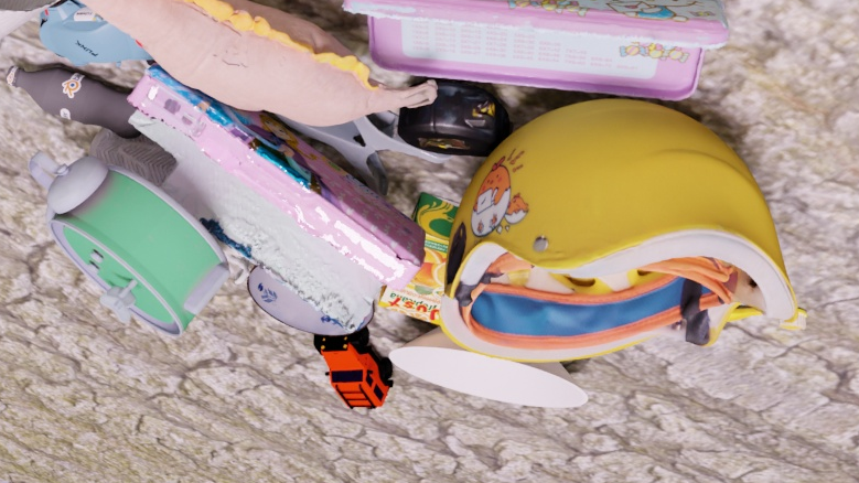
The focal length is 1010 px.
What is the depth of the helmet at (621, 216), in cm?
67.7
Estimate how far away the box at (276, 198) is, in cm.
72.0
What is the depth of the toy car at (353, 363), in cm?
97.4
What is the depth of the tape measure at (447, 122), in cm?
69.0
